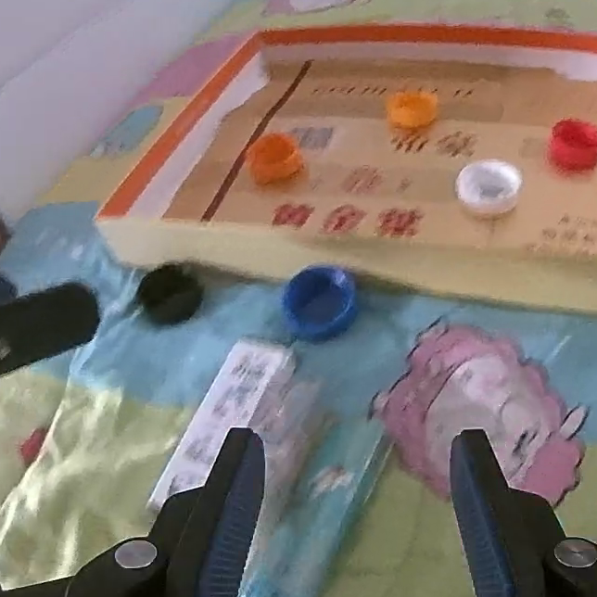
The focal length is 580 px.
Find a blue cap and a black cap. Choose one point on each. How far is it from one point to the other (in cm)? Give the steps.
Blue cap: at (317, 302), depth ≈ 24.5 cm
Black cap: at (168, 294), depth ≈ 25.7 cm
Difference in the image plane ≈ 7.2 cm
Depth difference = 25.7 - 24.5 = 1.2 cm
Distance = √(difference in the image plane² + depth difference²) = √(7.2² + 1.2²) = 7.3 cm
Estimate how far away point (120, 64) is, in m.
0.434
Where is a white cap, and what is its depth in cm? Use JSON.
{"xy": [488, 185], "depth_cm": 28.1}
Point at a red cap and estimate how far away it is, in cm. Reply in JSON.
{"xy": [575, 144], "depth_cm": 30.2}
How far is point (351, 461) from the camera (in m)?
0.187
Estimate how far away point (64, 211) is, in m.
0.327
